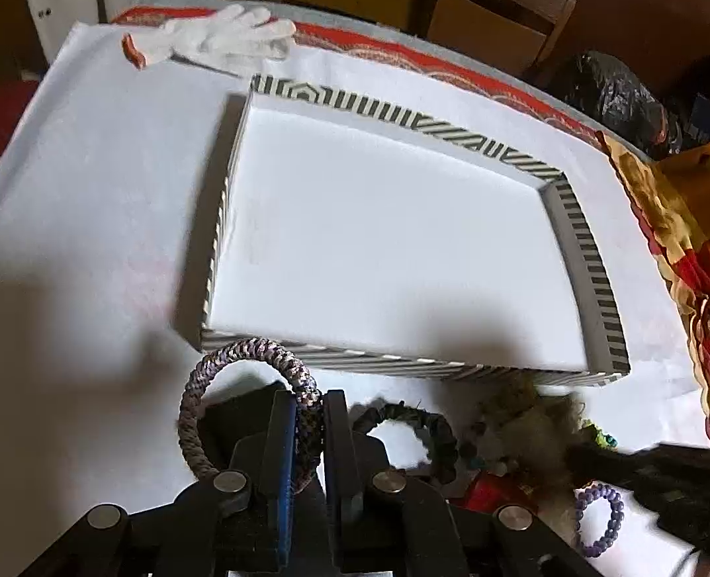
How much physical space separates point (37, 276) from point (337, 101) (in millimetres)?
268

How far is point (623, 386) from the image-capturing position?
328mm

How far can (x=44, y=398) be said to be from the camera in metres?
0.166

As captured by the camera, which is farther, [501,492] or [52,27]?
[52,27]

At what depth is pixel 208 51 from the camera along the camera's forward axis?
0.338 metres

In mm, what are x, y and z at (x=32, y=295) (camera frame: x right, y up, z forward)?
(-191, -3, 187)

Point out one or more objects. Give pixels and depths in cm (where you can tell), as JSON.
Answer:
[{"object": "bunched orange-red cloth", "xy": [709, 225]}, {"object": "wooden chair", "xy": [497, 6], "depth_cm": 88.7}, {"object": "purple bead bracelet", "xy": [603, 516]}, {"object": "white work glove", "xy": [225, 36], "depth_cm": 35.8}, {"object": "braided purple-grey bangle", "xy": [235, 353]}]

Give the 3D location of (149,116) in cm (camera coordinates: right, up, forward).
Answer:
(-16.6, 14.4, 28.3)

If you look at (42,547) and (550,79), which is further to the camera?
(550,79)

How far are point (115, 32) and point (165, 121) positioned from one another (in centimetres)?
18.1

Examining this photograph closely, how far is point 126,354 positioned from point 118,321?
0.068ft

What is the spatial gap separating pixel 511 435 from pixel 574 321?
0.525ft

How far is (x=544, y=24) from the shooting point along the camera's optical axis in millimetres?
823

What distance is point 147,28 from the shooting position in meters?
0.337

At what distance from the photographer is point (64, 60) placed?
0.287m

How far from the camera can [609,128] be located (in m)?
0.793

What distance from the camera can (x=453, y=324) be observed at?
0.924 feet

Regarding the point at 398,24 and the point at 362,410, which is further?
the point at 398,24
